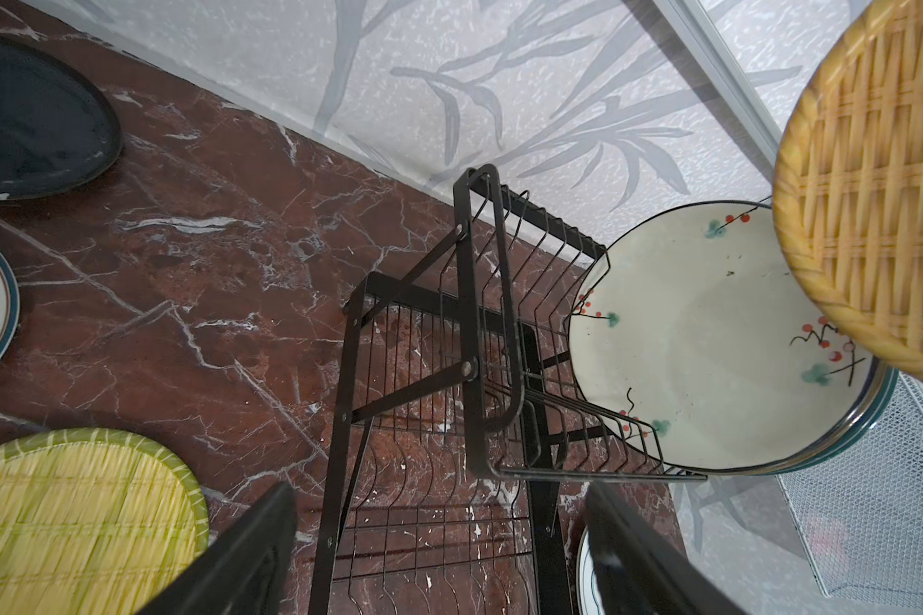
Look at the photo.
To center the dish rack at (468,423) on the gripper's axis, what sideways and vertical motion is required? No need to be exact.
2 cm to the right / 5 cm down
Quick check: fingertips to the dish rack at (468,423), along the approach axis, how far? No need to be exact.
8 cm
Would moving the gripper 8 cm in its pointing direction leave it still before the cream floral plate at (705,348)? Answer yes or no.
yes
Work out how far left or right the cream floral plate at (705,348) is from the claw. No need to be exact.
22 cm to the right
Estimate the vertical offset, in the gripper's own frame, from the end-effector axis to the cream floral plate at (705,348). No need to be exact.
7 cm down
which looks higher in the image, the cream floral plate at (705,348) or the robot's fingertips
the cream floral plate at (705,348)
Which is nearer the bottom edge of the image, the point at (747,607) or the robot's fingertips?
the point at (747,607)
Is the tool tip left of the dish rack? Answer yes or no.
yes
